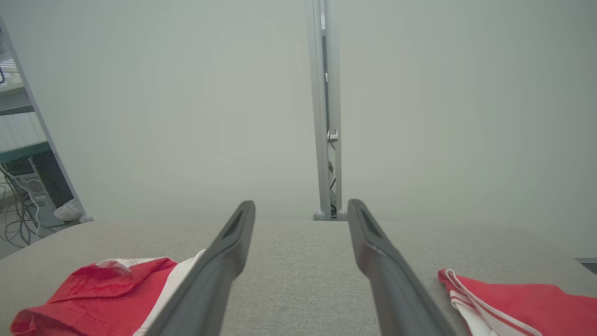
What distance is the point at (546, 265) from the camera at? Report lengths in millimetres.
306 millimetres.
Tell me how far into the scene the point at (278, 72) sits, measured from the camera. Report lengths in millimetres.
Roughly 635 millimetres from the viewpoint.
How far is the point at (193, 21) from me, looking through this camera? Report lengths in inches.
That's 24.3 inches.
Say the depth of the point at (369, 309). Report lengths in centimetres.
Roughly 25.7 centimetres.
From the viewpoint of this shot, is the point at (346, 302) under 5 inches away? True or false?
False.
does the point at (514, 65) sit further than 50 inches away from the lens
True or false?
False.
